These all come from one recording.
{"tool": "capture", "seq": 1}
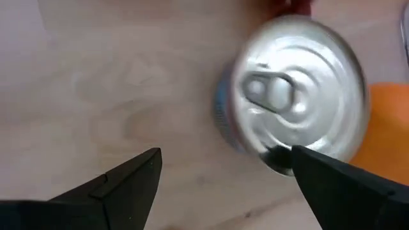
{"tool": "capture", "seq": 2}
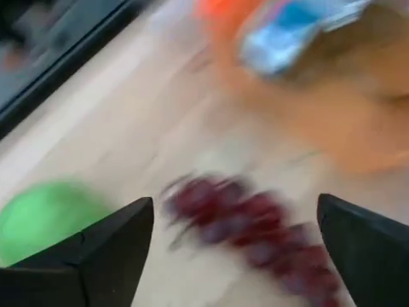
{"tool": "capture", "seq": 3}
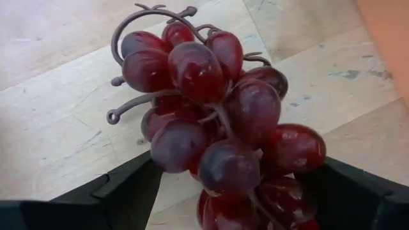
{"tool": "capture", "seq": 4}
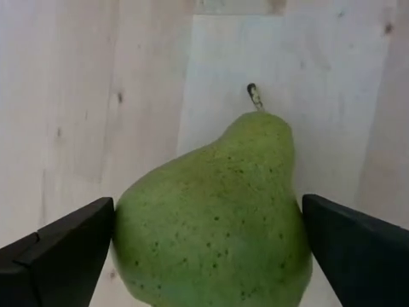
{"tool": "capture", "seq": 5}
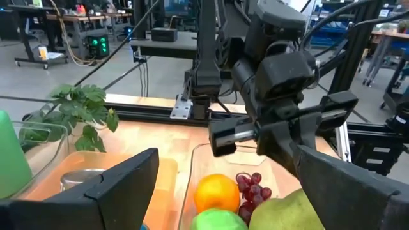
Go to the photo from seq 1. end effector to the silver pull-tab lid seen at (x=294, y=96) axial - 0.019 m.
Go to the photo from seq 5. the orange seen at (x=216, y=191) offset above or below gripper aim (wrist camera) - 0.149 m down.
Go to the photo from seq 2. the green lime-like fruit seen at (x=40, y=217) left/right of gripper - Left.
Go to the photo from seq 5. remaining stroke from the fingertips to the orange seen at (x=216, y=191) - 0.150 m.
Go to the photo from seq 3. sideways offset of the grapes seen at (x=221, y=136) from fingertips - 0.005 m left.
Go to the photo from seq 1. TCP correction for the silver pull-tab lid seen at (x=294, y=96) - 0.040 m right and 0.026 m up.
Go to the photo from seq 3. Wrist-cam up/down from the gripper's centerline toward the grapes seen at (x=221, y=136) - Up.
